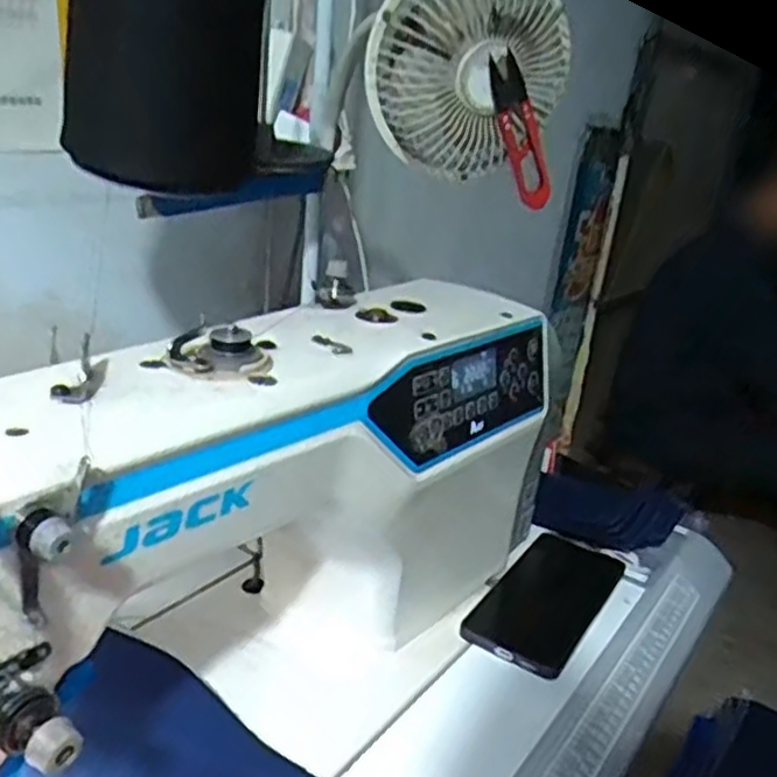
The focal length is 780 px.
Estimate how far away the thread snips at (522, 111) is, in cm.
46.7
